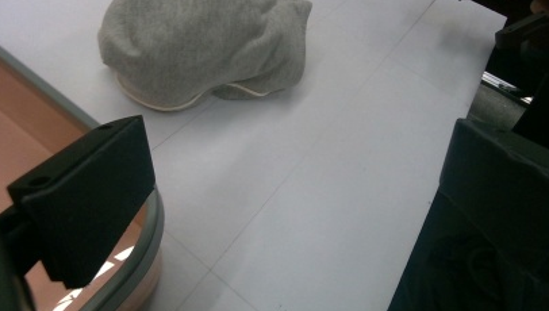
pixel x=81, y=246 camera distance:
6.3 centimeters
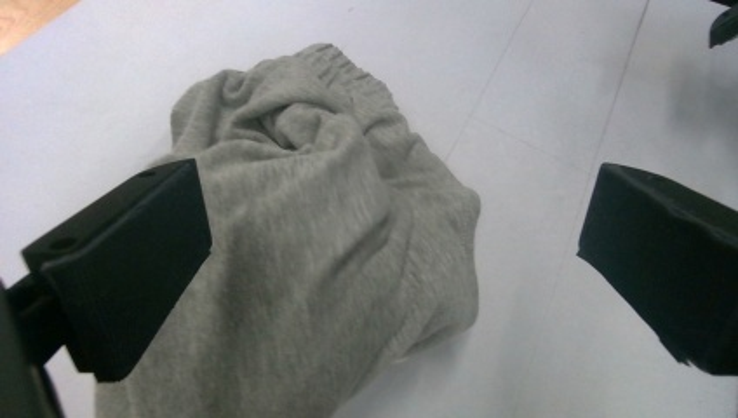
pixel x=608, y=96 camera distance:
29.4 centimeters
